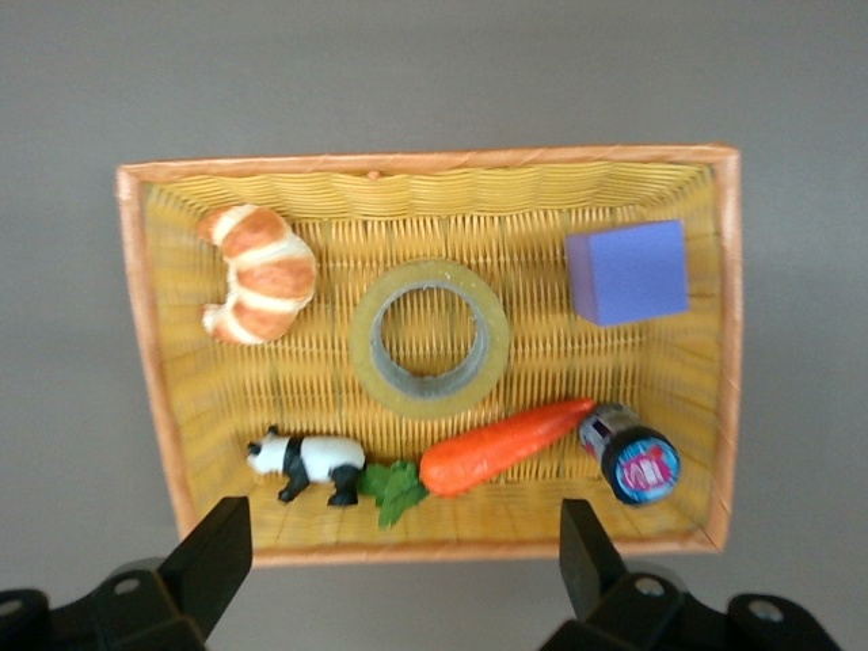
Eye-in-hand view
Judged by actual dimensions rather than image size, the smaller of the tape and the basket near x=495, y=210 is the tape.
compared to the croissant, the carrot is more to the right in this shot.
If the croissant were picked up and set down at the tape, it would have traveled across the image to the right.
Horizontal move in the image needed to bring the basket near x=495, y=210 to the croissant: left.
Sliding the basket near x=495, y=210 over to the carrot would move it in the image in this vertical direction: down.
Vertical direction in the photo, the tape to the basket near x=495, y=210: up.
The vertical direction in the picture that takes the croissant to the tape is down.
